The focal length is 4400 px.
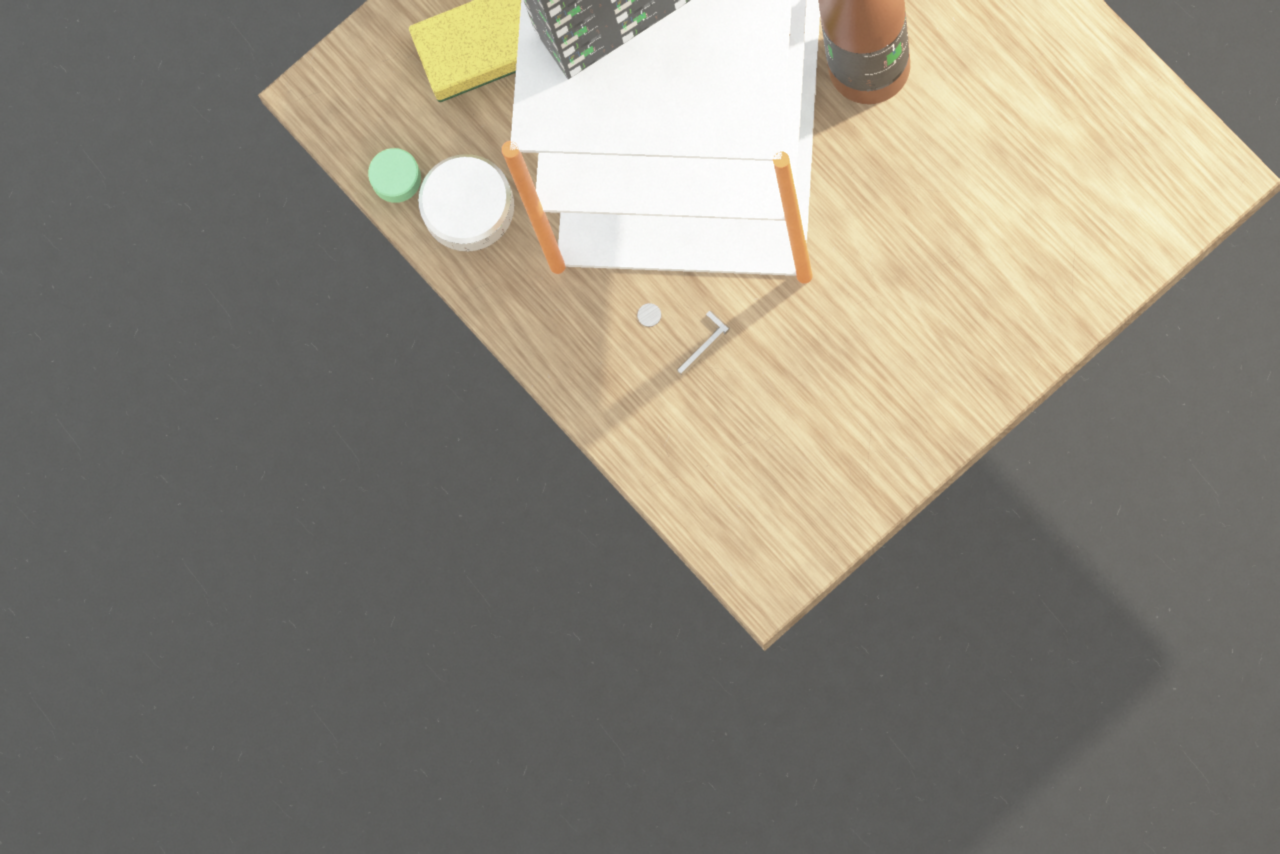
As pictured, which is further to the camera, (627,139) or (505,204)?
(505,204)

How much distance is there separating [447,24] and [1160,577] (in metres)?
1.087

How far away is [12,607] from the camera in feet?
15.646

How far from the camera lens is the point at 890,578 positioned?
4690mm

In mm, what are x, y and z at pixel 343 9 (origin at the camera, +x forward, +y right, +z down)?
(4893, -330, -465)

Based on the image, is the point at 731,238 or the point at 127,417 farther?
the point at 127,417

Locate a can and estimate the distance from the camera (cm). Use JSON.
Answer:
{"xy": [466, 202], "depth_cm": 401.7}

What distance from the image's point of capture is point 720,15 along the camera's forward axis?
12.088ft

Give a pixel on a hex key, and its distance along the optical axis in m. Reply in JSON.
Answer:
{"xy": [706, 343], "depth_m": 3.995}

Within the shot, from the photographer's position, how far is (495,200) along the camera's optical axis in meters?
4.015

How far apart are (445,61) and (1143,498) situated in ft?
3.418

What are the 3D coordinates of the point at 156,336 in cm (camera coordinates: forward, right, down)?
(482.5, -53.1, -9.9)

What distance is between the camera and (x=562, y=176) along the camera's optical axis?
3.854 m

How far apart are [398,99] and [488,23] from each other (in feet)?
0.367

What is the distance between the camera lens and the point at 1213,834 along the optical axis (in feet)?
15.080

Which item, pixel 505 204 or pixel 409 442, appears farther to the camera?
pixel 409 442

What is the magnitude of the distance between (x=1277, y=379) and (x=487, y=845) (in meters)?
0.979

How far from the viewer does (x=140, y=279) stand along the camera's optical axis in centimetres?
484.2

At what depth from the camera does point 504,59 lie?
13.274 ft
